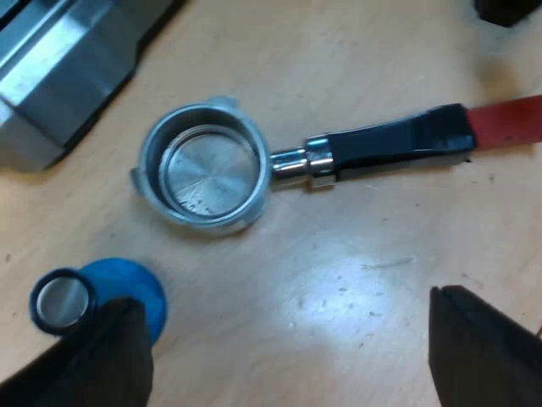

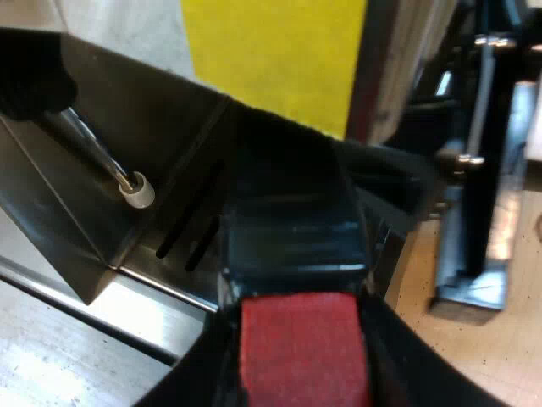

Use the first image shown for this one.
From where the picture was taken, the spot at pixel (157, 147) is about twenty-three centimetres away.
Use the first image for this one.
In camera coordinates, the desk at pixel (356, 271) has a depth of twenty-six centimetres.
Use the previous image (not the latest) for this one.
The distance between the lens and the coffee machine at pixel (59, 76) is twenty-three centimetres.
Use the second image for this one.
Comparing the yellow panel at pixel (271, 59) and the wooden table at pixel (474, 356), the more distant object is the wooden table.
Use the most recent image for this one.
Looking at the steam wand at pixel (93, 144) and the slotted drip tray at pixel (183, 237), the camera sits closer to the steam wand.
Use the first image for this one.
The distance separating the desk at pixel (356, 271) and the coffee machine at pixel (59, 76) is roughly seventeen centimetres.
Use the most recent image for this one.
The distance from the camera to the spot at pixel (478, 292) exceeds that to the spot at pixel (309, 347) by six centimetres.
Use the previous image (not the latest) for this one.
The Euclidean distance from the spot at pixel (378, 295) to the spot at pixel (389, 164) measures seven centimetres.
